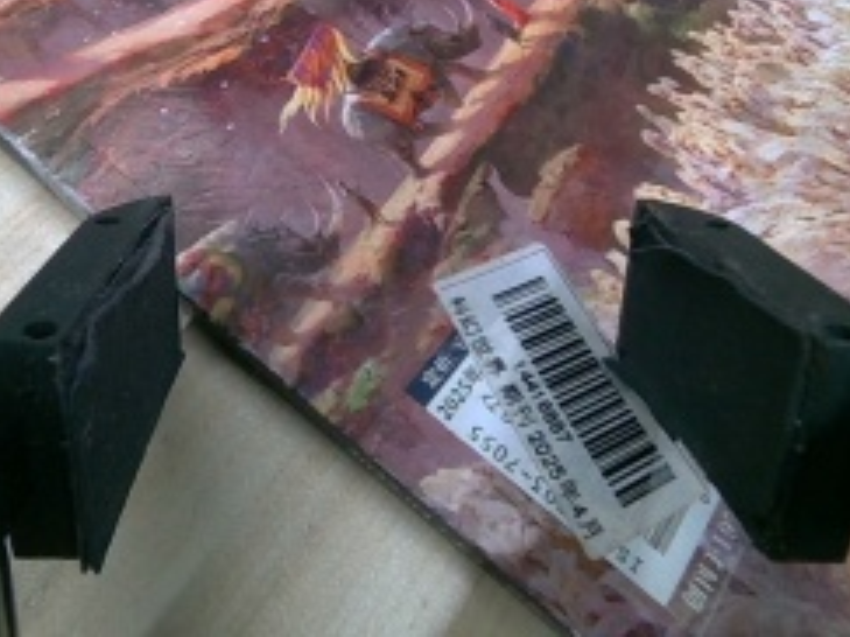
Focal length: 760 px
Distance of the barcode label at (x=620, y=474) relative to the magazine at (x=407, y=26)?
8.0cm
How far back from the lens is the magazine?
13.5cm
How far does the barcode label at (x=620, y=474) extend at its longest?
4.1cm
